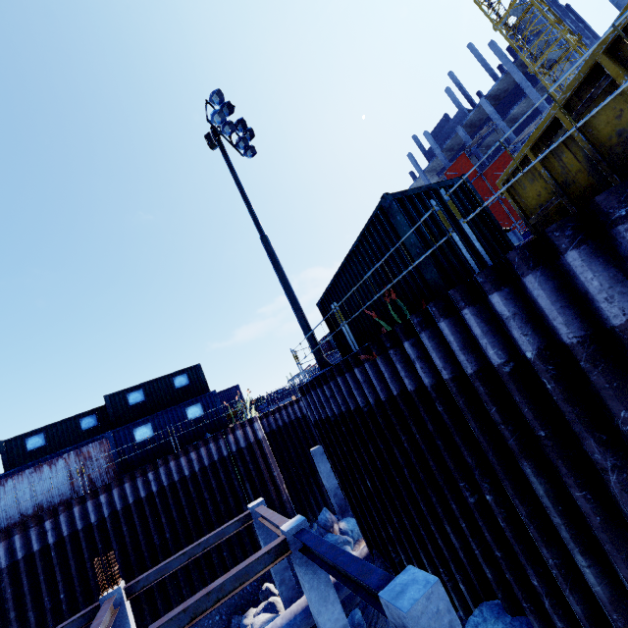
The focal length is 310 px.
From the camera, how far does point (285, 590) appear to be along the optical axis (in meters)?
11.5

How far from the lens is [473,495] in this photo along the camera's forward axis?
561cm

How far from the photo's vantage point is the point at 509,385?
4395 millimetres

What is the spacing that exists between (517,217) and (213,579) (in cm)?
4469

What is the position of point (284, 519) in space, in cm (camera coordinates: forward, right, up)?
(934, -89, -612)

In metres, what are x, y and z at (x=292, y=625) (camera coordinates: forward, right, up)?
(8.77, -0.59, -8.70)

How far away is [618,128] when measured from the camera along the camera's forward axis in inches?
156

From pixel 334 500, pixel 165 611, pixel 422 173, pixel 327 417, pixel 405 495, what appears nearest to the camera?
pixel 405 495

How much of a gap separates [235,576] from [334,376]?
525 centimetres

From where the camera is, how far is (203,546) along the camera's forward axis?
37.3 ft

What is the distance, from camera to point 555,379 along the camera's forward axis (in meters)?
3.90

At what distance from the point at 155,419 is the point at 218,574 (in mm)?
8511

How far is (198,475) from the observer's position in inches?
625

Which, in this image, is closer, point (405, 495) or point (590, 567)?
point (590, 567)

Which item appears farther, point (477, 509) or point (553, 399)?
point (477, 509)

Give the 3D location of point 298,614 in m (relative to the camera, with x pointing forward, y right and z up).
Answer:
(8.95, -0.43, -8.58)

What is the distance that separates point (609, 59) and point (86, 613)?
1720 centimetres

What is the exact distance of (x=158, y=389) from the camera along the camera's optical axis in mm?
21281

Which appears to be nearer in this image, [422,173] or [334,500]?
[334,500]

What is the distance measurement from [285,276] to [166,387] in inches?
585

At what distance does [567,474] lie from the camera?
4.06 metres

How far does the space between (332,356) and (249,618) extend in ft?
72.1

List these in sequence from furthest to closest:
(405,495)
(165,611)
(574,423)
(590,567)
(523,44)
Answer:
(523,44)
(165,611)
(405,495)
(590,567)
(574,423)
